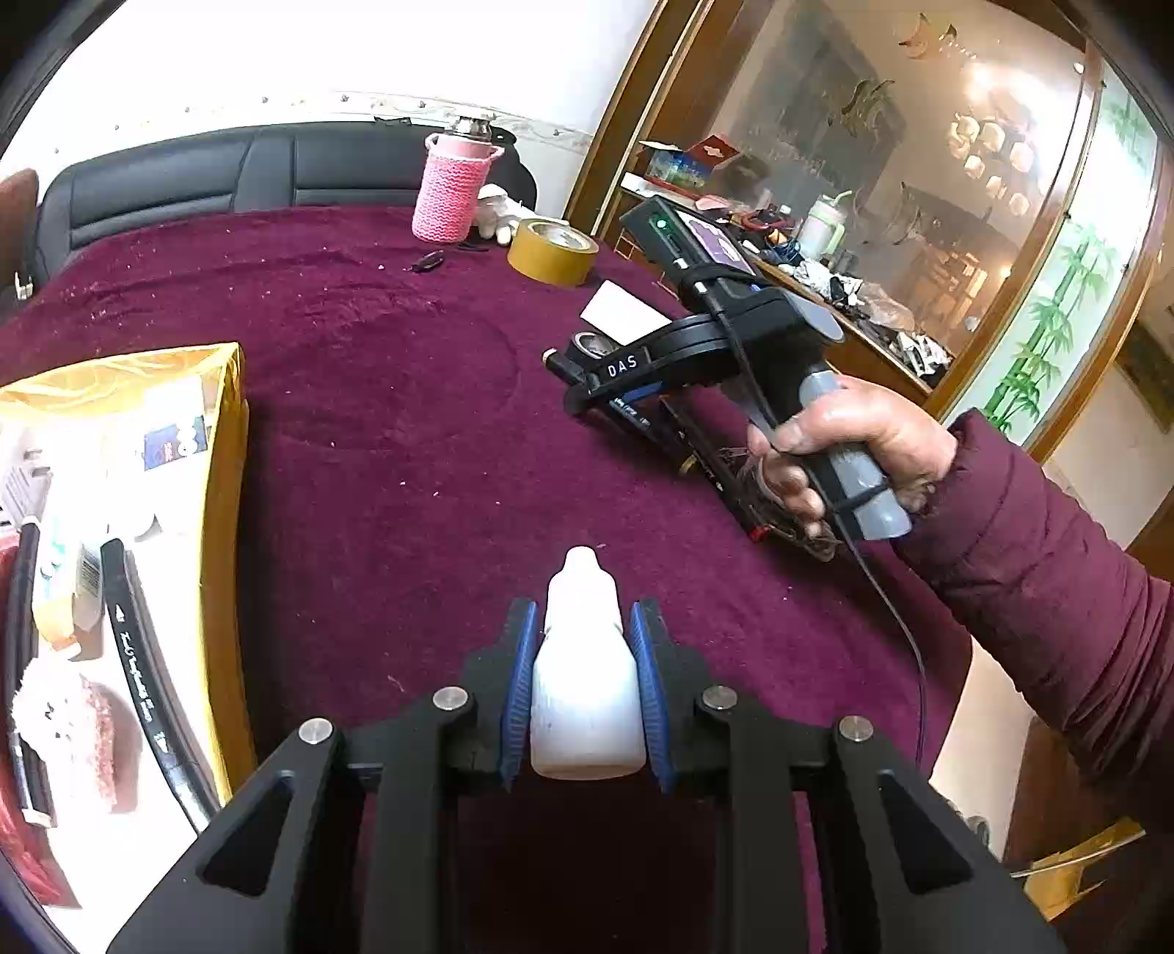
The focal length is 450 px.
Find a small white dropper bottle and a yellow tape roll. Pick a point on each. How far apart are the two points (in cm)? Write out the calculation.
Small white dropper bottle: pixel (585, 710), depth ≈ 8.6 cm
Yellow tape roll: pixel (552, 253), depth ≈ 48.1 cm
Offset in the image plane ≈ 33.3 cm
Depth offset = 48.1 - 8.6 = 39.5 cm
Straight-line distance = sqrt(offset in the image plane^2 + depth offset^2) = sqrt(33.3^2 + 39.5^2) = 51.7 cm
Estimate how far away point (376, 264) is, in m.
0.400
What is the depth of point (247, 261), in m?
0.326
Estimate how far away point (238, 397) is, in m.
0.182
